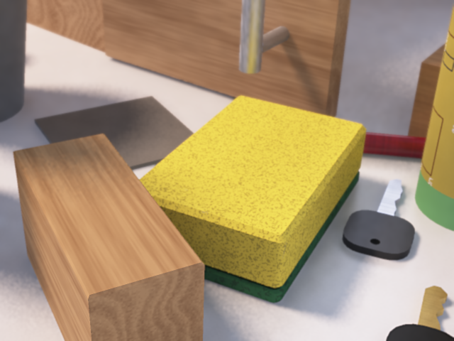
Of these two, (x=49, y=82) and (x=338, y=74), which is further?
(x=49, y=82)

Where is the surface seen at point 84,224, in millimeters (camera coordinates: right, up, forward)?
(-42, -16, 205)

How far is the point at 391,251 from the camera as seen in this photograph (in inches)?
10.67

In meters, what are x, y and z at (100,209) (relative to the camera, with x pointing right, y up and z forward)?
(-0.039, -0.012, 0.212)

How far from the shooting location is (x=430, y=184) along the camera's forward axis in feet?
0.958

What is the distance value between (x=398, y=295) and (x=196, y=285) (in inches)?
3.69

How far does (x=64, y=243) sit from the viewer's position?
197 mm

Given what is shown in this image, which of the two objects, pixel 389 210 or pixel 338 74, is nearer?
pixel 389 210

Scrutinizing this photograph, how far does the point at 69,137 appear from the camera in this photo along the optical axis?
1.131ft

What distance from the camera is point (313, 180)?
0.869 ft

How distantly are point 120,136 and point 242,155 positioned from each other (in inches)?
3.62

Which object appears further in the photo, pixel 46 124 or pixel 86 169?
pixel 46 124

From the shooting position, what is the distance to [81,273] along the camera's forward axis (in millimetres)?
186

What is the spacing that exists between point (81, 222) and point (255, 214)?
0.065 meters

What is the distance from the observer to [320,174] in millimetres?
269

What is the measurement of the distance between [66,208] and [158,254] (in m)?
0.037

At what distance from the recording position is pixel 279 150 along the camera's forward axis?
0.931 feet

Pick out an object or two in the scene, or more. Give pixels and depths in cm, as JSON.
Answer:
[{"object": "tile", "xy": [124, 127], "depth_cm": 35.6}, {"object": "key", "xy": [381, 229], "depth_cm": 28.4}]
